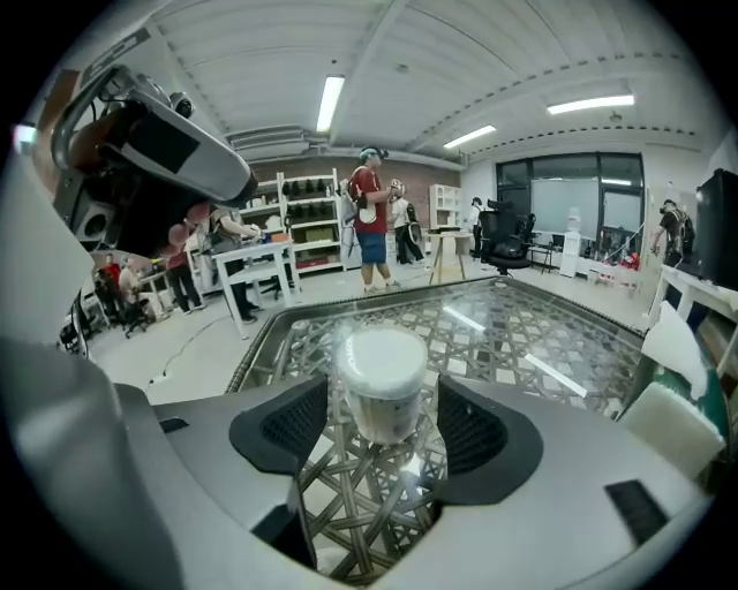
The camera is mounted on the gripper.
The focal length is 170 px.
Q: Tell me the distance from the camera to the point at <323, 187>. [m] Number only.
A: 2.85
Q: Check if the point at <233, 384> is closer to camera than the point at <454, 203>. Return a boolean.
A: True
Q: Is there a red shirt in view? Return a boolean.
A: True
